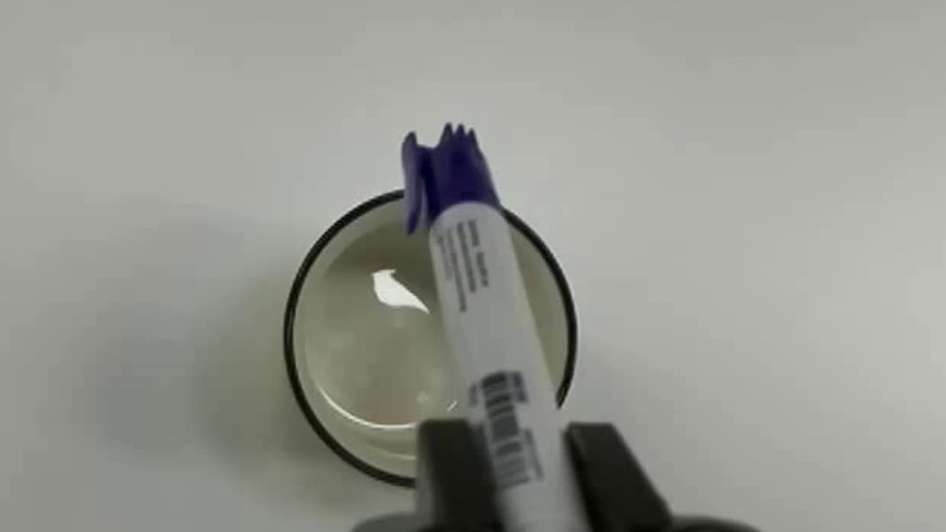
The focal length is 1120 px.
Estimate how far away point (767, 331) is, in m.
0.461
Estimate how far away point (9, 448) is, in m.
0.427
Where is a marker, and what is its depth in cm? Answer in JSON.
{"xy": [450, 184], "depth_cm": 20.3}
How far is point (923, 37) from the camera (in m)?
0.469
